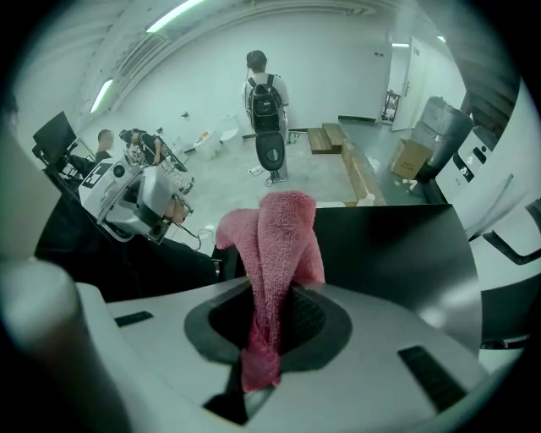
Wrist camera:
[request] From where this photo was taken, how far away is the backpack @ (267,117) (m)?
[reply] 1.04 m
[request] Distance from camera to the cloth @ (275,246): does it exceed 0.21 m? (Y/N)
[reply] N
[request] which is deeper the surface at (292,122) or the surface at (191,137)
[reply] the surface at (191,137)
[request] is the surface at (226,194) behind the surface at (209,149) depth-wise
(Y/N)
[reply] N
